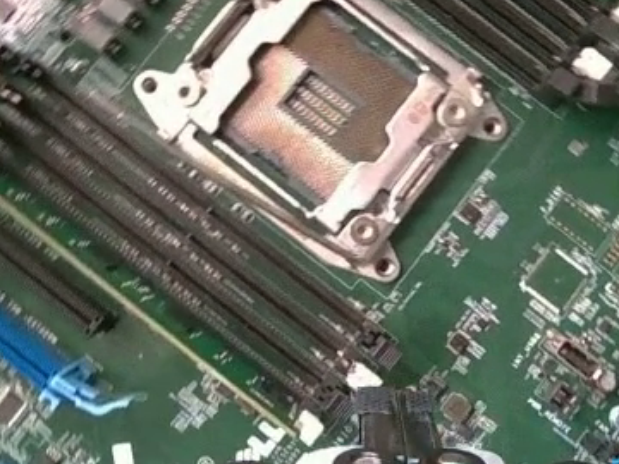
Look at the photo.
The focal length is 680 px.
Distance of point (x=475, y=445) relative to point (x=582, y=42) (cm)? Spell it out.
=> Thirteen centimetres
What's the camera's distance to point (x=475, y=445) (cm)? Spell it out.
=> Twenty-one centimetres
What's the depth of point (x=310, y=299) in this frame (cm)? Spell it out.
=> Twenty-one centimetres
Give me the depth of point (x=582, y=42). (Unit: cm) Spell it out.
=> Twenty centimetres
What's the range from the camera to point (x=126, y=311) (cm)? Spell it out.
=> Twenty-two centimetres
